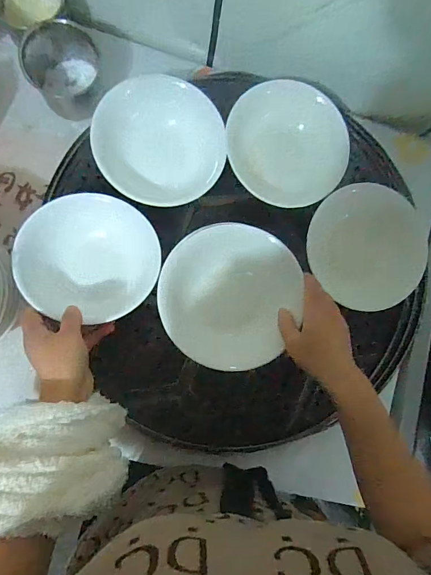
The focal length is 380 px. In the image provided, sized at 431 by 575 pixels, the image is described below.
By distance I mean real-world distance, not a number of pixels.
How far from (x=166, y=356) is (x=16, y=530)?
0.262 m

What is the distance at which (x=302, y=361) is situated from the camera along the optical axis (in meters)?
0.422

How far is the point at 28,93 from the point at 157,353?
41.9cm

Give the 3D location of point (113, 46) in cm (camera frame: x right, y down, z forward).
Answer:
(-14.9, -35.1, 58.0)

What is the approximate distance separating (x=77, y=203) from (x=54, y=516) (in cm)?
34.6

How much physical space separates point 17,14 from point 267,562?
0.715m

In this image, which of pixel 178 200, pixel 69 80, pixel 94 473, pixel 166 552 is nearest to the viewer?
pixel 166 552

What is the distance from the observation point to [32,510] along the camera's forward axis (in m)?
0.297

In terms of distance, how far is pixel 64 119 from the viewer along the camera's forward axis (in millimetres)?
575

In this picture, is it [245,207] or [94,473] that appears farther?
[245,207]

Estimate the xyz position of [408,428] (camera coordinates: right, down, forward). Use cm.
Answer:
(30.4, 22.3, 57.2)

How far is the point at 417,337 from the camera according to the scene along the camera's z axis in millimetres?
593

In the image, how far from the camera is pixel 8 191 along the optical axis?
1.833 ft

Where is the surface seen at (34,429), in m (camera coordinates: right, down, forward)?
(-0.162, 0.127, 0.333)

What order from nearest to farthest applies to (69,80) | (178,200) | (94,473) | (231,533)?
(231,533) < (94,473) < (178,200) < (69,80)

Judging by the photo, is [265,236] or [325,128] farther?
[325,128]

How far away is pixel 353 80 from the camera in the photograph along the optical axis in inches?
24.91

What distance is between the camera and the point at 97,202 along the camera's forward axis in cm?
48.8

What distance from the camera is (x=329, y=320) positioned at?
42.7cm

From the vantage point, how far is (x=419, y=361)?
0.592m

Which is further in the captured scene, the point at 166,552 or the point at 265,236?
the point at 265,236

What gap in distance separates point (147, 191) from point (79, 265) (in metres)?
0.130

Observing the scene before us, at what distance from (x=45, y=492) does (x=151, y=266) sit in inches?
10.85
